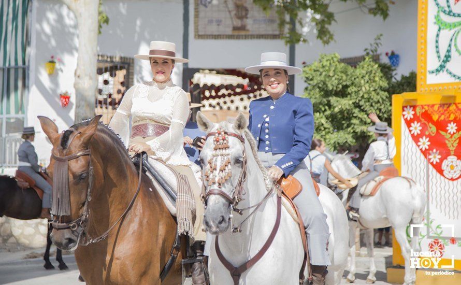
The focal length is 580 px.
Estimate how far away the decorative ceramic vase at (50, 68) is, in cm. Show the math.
Edges: (50, 61), (50, 75)
True span ~ 33.9 cm
Span in pixels = 75 - 61 = 14 px
Distance from the camera = focal length * true span / span in pixels = 580 * 33.9 / 14 = 1404.4 cm
